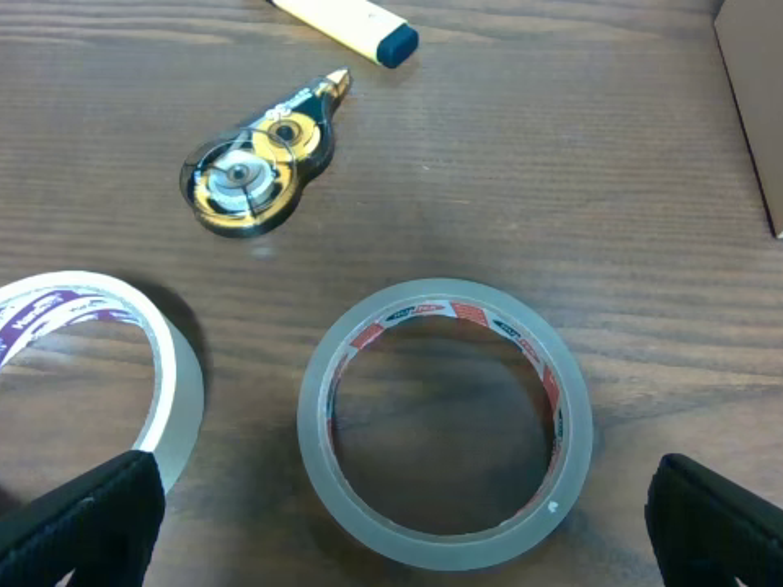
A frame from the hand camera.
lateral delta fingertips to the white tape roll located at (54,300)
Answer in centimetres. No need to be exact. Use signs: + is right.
-12

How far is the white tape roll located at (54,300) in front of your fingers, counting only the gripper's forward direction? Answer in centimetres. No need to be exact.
10

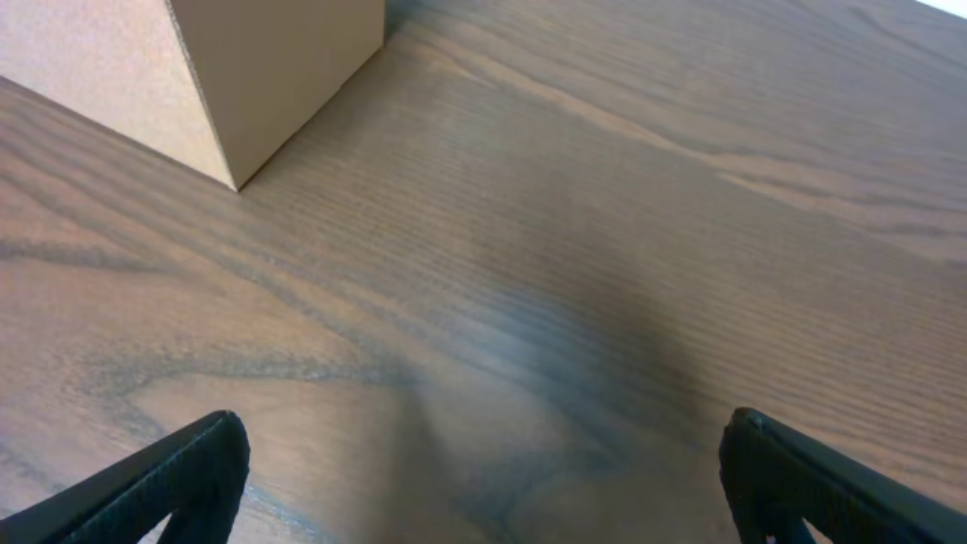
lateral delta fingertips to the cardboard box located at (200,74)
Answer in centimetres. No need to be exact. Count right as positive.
-10

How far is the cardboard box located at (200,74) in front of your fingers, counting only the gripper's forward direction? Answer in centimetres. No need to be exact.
11

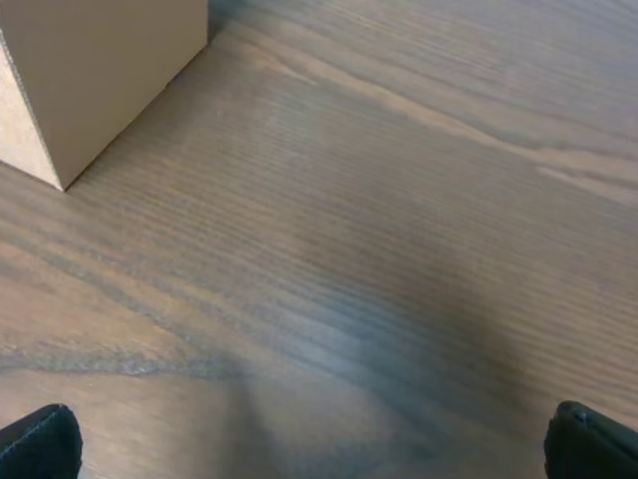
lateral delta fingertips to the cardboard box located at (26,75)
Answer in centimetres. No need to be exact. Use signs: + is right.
-10

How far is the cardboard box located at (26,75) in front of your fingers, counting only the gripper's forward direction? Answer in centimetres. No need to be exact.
11

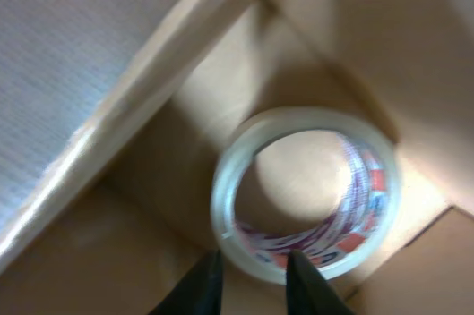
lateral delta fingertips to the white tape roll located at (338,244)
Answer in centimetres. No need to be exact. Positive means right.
+5

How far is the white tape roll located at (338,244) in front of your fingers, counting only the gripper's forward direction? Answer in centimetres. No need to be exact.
6

